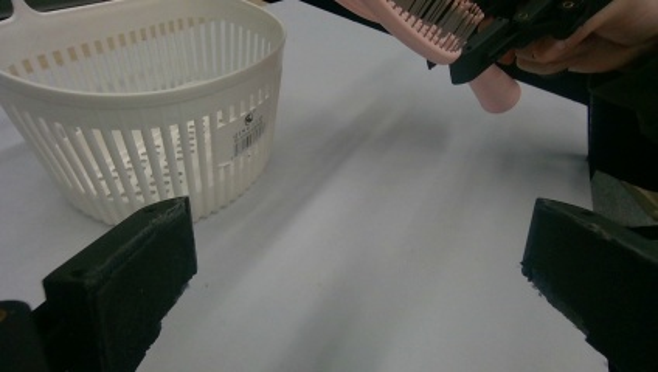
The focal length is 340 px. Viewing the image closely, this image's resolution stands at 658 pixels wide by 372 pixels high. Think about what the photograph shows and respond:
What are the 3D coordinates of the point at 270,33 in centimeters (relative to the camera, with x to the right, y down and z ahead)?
(-4.1, -10.8, 23.8)

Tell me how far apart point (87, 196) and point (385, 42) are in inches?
17.91

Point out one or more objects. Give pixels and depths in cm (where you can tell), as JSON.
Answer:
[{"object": "brush", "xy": [433, 24]}, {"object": "basket", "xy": [146, 117], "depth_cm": 14.9}]

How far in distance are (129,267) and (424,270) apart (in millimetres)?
200

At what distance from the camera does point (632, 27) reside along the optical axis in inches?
8.75

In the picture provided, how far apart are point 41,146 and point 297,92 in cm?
24.1

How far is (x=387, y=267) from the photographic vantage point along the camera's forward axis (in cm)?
22.6

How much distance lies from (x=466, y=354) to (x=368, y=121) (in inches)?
9.02

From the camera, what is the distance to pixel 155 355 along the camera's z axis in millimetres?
165

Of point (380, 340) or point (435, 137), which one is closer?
point (380, 340)

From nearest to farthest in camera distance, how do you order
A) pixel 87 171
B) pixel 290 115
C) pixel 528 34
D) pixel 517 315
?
pixel 87 171, pixel 528 34, pixel 517 315, pixel 290 115

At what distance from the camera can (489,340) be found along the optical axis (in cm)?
20.1

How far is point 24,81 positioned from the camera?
137 millimetres

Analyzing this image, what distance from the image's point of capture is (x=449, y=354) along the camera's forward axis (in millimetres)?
191

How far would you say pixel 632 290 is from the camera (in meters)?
0.059

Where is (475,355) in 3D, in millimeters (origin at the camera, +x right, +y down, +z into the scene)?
(85, 98, 193)

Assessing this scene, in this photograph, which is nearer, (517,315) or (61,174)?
(61,174)

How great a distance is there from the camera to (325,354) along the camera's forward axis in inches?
7.08
